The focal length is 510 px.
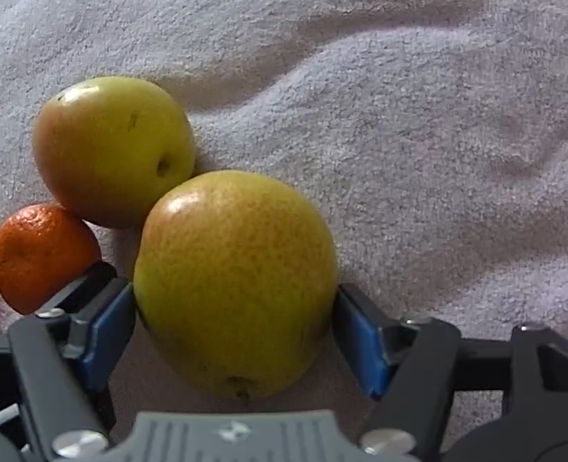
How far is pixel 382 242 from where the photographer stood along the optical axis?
0.168m

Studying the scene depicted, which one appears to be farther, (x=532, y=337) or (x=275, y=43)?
(x=275, y=43)

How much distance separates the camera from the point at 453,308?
0.153m

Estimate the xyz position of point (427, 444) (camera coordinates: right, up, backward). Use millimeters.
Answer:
(19, -28, -64)

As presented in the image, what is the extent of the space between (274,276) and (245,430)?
0.181 ft

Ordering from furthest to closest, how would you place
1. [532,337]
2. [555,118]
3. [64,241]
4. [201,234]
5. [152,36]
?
[152,36] > [64,241] > [555,118] > [201,234] > [532,337]

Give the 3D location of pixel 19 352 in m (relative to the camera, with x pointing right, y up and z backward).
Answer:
(-0.044, -0.022, -0.079)

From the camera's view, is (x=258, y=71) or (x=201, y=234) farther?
(x=258, y=71)

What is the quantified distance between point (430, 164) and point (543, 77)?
5.4 cm

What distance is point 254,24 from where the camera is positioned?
22.1cm

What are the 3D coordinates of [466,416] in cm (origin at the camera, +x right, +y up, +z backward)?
(5.0, -5.1, -13.2)

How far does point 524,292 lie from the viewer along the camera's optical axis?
0.146m

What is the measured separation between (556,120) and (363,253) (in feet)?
0.264

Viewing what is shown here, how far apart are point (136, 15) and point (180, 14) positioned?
3.5 cm

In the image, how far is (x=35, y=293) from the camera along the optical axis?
177mm

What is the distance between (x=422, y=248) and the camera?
16.3 centimetres

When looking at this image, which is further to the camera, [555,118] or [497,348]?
[555,118]

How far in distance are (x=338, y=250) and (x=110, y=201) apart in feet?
0.270

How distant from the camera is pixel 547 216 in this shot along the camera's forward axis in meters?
0.151

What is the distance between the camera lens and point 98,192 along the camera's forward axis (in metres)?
0.180

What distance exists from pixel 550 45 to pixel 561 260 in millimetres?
80

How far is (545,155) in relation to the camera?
15.7 centimetres

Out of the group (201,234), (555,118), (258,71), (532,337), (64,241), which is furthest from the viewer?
(258,71)
